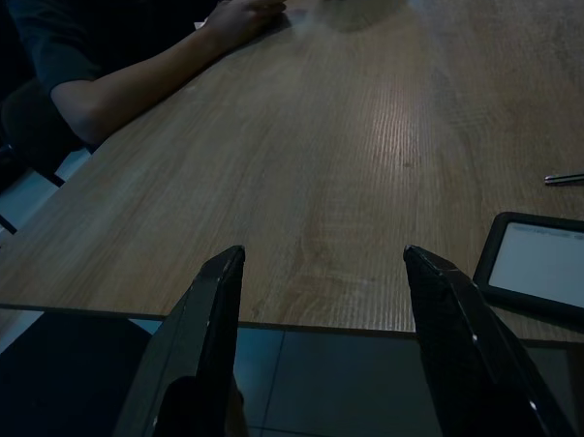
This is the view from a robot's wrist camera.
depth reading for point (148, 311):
26.9 centimeters
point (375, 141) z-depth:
32.9 centimeters
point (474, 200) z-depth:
24.5 centimeters
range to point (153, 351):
7.1 centimeters
